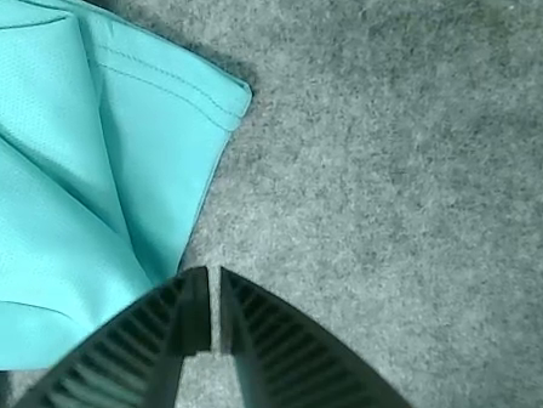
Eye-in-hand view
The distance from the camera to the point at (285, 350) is 10.6 centimetres.
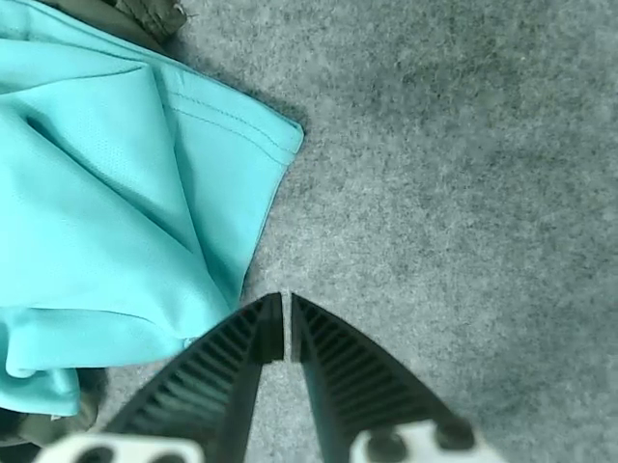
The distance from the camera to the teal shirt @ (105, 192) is 15.2 centimetres.
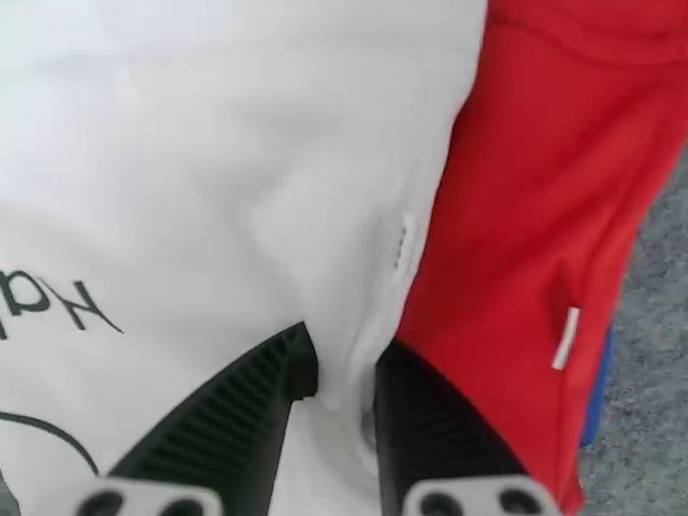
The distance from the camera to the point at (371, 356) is 12.4 centimetres.
